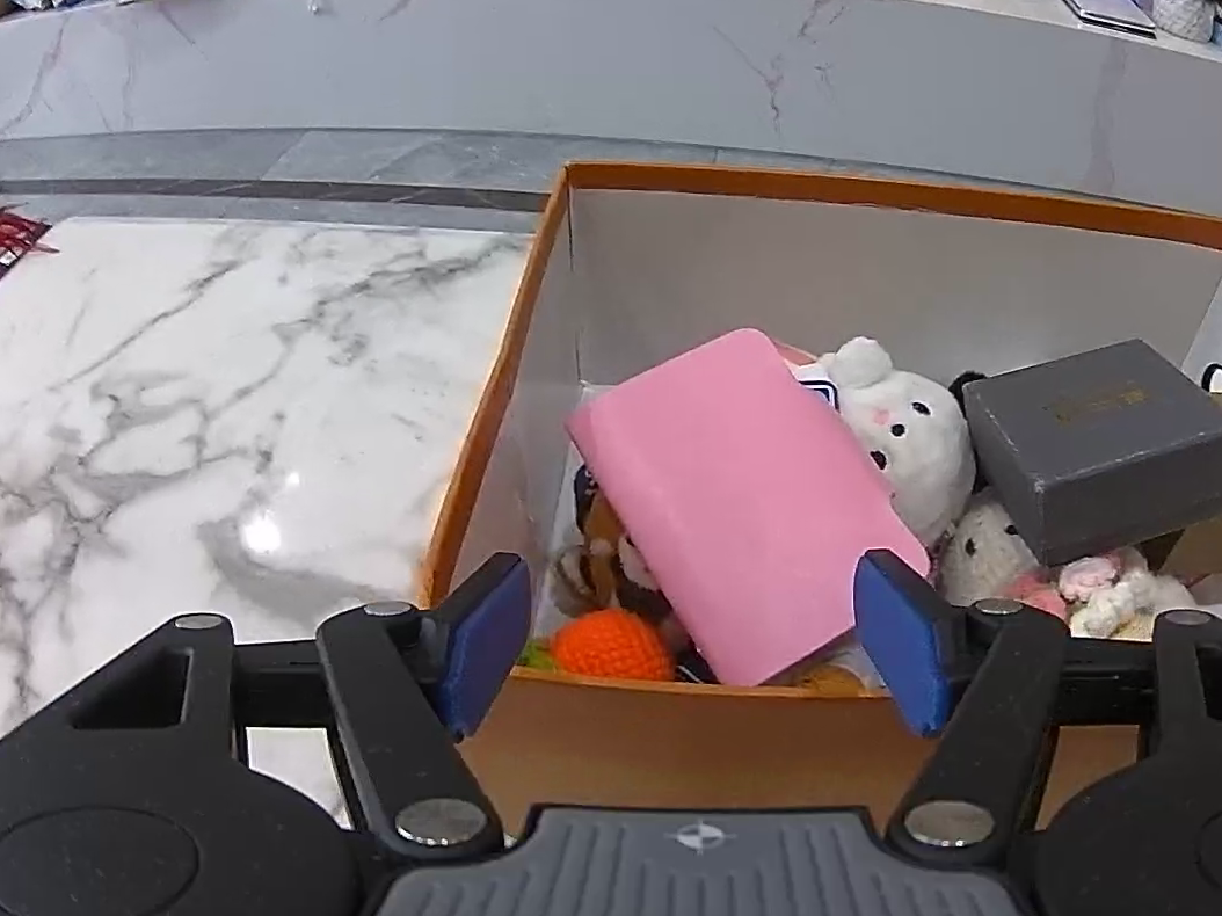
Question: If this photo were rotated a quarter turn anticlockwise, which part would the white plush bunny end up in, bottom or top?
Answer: top

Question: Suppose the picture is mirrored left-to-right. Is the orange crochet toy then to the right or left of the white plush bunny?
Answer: right

